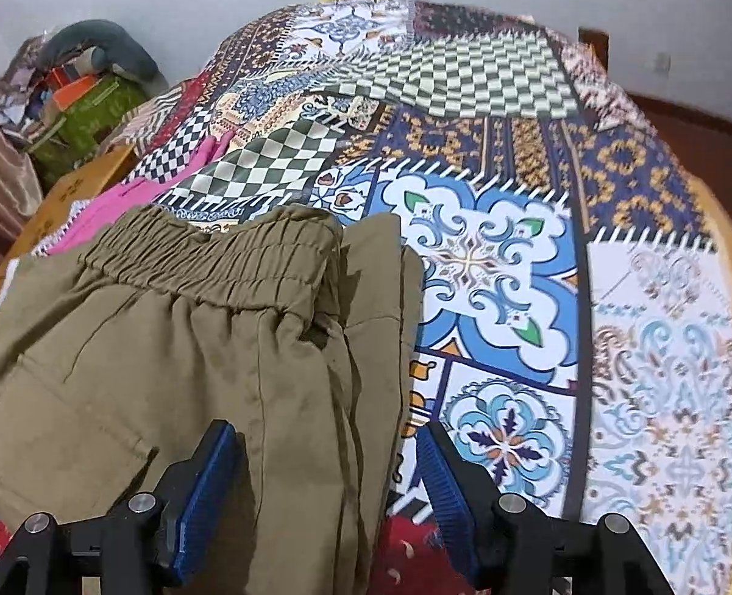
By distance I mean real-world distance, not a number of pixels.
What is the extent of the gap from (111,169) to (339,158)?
65.8 centimetres

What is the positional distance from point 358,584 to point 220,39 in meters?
1.715

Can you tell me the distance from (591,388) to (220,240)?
0.192 metres

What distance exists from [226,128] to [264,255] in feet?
1.134

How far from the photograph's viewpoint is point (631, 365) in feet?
0.492

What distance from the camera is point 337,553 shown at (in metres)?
0.092

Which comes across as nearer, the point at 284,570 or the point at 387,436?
the point at 284,570

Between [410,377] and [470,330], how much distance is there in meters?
0.040

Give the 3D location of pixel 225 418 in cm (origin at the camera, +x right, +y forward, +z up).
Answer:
(-4.8, 11.9, -4.1)

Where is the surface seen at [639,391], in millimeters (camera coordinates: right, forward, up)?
(132, 141, -39)

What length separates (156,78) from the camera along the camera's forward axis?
1.311m

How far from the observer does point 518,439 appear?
143mm

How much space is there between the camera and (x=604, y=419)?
0.454 feet

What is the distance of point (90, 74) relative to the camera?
106.6 cm

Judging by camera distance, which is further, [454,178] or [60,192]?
[60,192]

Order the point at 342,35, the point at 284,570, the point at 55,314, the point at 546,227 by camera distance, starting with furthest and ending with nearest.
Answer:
the point at 342,35 > the point at 546,227 > the point at 55,314 > the point at 284,570

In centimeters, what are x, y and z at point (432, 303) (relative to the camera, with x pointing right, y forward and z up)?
(3.4, 19.2, -0.3)

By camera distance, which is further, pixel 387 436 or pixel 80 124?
pixel 80 124

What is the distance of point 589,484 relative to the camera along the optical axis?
0.122 meters

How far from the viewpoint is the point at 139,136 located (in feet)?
2.524

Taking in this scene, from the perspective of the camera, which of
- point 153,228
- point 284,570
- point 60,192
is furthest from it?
point 60,192

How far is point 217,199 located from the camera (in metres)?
0.277

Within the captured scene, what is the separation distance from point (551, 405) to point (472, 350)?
0.046 metres
